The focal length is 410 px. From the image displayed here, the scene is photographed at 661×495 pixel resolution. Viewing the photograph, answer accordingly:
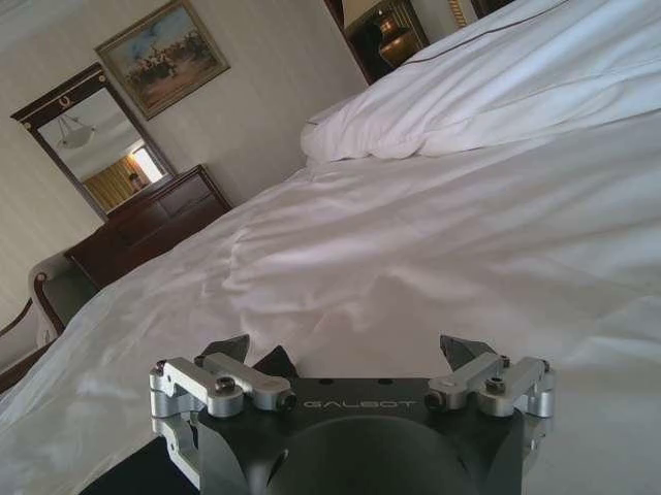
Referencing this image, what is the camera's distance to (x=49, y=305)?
2.653m

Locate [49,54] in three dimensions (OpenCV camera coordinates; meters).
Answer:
(-2.051, -1.462, 2.964)

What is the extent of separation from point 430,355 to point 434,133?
444mm

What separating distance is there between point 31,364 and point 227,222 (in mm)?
963

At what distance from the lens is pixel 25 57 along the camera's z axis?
9.639 ft

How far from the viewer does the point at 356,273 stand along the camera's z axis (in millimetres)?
444

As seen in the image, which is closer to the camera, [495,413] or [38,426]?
[495,413]

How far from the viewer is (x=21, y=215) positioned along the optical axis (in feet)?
10.312

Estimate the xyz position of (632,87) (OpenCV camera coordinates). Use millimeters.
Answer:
(261, -140, 343)

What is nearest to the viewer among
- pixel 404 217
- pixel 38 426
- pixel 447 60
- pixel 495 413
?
pixel 495 413

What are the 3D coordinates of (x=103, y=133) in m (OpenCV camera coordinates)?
(-1.733, -0.920, 3.126)

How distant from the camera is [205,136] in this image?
3316 mm

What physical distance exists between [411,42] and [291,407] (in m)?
2.445

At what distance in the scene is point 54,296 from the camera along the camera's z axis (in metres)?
2.711

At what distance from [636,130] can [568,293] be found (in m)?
0.189

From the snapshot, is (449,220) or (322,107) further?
(322,107)

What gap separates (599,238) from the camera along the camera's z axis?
254 mm

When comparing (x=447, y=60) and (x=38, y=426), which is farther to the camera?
(x=447, y=60)

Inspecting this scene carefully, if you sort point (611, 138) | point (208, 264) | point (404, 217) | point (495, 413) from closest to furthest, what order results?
point (495, 413) < point (611, 138) < point (404, 217) < point (208, 264)

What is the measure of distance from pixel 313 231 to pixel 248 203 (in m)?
0.902

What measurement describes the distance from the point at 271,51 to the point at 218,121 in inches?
28.10

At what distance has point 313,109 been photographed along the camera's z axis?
3.446 m

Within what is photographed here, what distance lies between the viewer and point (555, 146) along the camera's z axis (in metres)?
0.404
